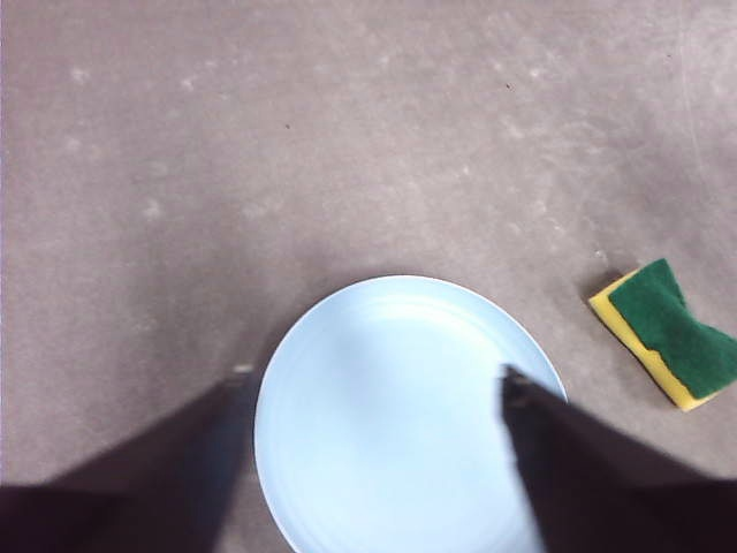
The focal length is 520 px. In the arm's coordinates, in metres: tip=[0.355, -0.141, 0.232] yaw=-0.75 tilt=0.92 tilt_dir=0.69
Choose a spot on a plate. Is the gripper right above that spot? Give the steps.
Plate: pixel (392, 416)
Going straight down, the gripper lands at: (316, 519)
Error right in the image ≈ 0.045 m
Error up in the image ≈ 0.061 m
Image right, in the arm's axes = (cos(yaw), sin(yaw)) = (cos(-0.75), sin(-0.75)) = (0.732, -0.682)
Image up, in the arm's axes = (-sin(yaw), cos(yaw)) = (0.682, 0.732)
Move = error right * image right + error up * image up = 0.045 * (0.732, -0.682) + 0.061 * (0.682, 0.732) = (0.075, 0.014) m
Target = tip + move = (0.355, -0.141) + (0.075, 0.014) = (0.430, -0.127) m
Length of the move = sqrt(0.075^2 + 0.014^2) = 0.076 m
Lined up (within 0.02 m)? 0.076 >= 0.02, so no
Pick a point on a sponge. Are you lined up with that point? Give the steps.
Sponge: pixel (670, 347)
Going straight down, the gripper lands at: (316, 519)
Error right in the image ≈ 0.248 m
Error up in the image ≈ 0.117 m
Image right, in the arm's axes = (cos(yaw), sin(yaw)) = (cos(-0.75), sin(-0.75)) = (0.732, -0.682)
Image up, in the arm's axes = (-sin(yaw), cos(yaw)) = (0.682, 0.732)
Move = error right * image right + error up * image up = 0.248 * (0.732, -0.682) + 0.117 * (0.682, 0.732) = (0.261, -0.083) m
Target = tip + move = (0.355, -0.141) + (0.261, -0.083) = (0.616, -0.224) m
Length of the move = sqrt(0.261^2 + (-0.083)^2) = 0.274 m
Lined up (within 0.02 m)? 0.274 >= 0.02, so no
